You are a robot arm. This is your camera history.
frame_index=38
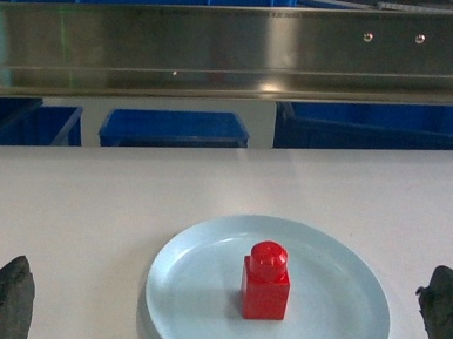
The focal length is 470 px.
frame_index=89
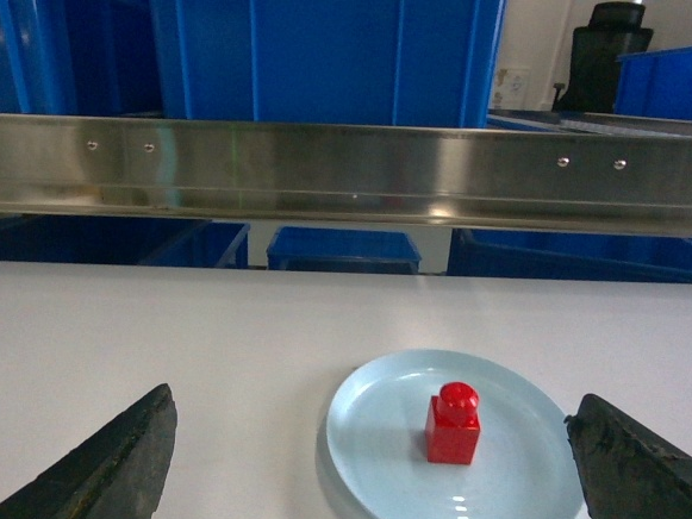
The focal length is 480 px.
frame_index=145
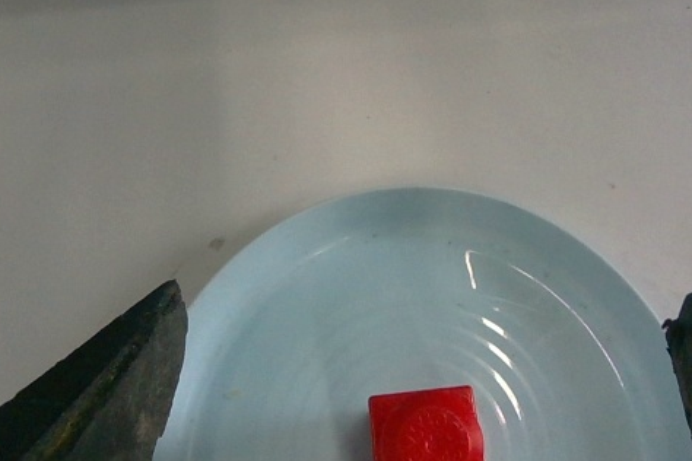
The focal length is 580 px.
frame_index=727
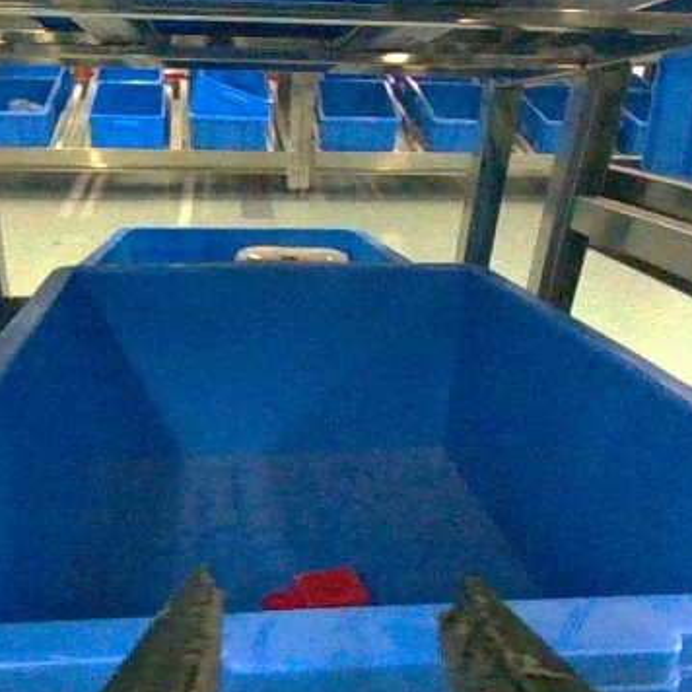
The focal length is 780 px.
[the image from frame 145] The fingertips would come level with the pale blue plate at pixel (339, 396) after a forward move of 2.4 inches.
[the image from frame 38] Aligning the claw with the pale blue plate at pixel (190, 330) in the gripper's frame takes 0.3 inches to the left and 8.0 inches down.
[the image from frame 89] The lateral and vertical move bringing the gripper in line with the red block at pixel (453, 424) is 2.8 inches to the right and 6.5 inches down.
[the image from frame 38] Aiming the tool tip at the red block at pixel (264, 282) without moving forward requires 1.8 inches to the right and 6.6 inches down.
